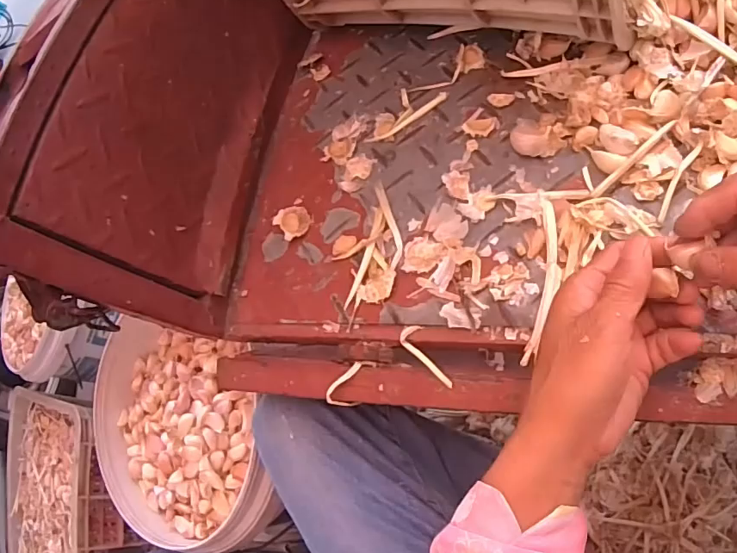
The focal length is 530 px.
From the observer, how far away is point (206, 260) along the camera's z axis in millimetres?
401

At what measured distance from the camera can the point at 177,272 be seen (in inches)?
15.17

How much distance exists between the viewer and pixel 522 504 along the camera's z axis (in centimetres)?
22.4

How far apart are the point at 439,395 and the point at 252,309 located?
0.567 ft

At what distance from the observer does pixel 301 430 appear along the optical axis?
41.2 cm

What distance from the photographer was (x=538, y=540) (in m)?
0.219

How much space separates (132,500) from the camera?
59.2cm

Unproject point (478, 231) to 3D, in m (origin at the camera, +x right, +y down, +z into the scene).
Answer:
(0.074, -0.031, 0.359)

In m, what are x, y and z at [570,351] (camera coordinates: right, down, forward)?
(0.090, 0.033, 0.223)

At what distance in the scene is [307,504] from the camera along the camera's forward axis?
0.395 metres

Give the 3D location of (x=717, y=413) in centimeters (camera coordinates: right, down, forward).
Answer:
(21.1, 8.2, 26.5)

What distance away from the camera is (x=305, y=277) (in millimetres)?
407

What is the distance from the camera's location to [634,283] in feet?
0.740
